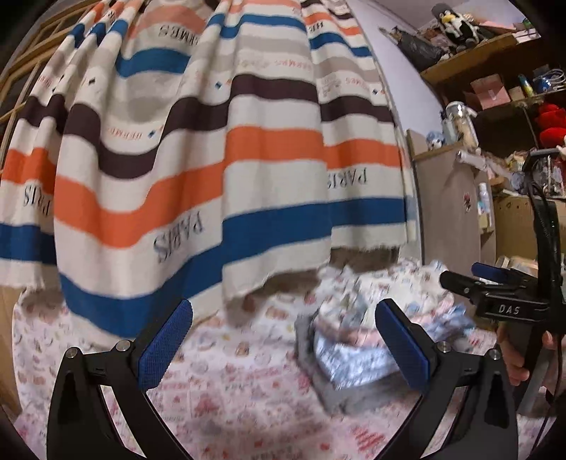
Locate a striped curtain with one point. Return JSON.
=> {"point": [198, 159]}
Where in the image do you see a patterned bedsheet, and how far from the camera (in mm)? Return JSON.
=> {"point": [230, 389], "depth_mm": 294}
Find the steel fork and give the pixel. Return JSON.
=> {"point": null}
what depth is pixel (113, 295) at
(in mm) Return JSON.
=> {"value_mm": 233}
